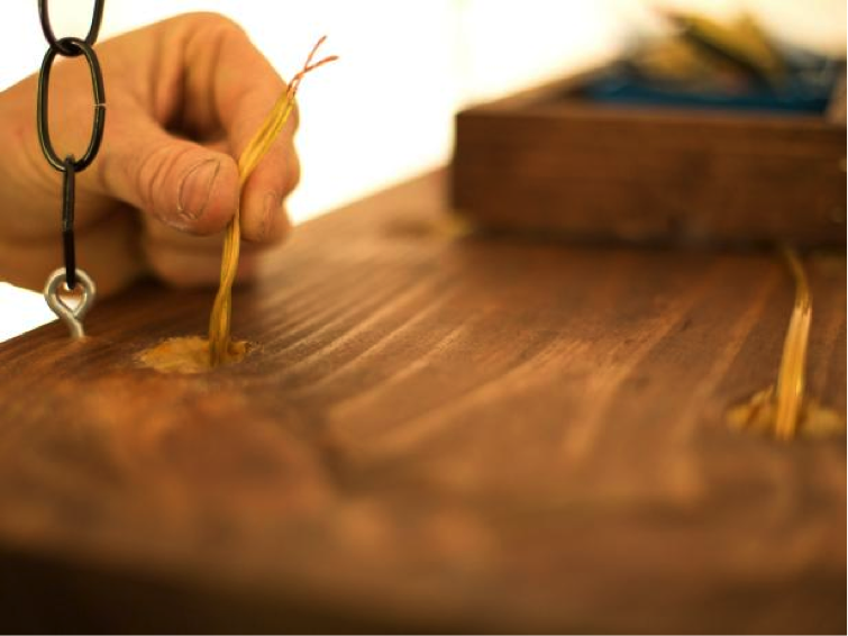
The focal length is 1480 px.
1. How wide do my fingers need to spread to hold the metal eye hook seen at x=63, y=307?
1.2 cm
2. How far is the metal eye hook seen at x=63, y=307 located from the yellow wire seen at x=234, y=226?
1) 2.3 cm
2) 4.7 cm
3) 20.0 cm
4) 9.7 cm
2
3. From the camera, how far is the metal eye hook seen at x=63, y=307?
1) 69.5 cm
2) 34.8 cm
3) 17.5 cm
2
